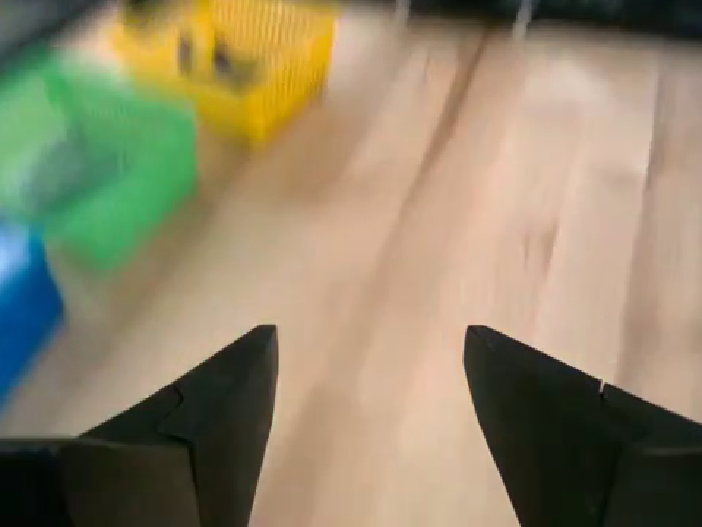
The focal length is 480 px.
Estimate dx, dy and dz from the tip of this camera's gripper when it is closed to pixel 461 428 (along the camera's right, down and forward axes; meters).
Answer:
(0.046, 0.057, 0.114)

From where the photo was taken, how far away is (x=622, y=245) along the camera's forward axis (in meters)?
0.283

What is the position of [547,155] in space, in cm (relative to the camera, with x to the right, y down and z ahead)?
(13.4, -7.4, 33.0)

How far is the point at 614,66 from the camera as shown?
386 mm

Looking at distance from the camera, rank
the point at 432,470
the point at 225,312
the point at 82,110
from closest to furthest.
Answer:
the point at 432,470, the point at 225,312, the point at 82,110

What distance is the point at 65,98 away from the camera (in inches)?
13.30

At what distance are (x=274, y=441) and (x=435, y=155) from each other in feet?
0.709

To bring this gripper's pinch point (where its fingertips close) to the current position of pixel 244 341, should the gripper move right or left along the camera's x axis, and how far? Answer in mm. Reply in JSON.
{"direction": "left", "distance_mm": 27}

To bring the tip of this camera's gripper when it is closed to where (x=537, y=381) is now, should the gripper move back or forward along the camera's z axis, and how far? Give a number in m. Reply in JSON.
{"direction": "back", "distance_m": 0.033}

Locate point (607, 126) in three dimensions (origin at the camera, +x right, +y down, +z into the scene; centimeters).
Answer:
(18.3, -9.7, 34.4)

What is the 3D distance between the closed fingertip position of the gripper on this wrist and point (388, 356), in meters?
0.141

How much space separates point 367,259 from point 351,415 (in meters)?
0.093

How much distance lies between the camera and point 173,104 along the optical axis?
0.933 feet

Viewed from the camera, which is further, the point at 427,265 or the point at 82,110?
the point at 82,110

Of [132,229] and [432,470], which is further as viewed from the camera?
[132,229]

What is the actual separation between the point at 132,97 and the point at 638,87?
0.369m

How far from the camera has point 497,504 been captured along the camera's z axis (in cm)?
20.4

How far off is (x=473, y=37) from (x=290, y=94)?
0.611 feet

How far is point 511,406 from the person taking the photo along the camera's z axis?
8.5cm

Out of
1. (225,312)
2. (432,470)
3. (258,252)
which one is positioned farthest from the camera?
(258,252)

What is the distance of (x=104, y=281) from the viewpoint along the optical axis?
281 mm

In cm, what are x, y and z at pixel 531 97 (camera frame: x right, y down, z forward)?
(13.8, -12.7, 36.7)

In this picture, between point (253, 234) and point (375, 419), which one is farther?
point (253, 234)

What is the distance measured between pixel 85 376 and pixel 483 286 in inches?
8.76

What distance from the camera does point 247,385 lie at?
81 mm

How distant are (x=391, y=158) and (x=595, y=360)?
181 mm

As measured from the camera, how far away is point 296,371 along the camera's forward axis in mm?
243
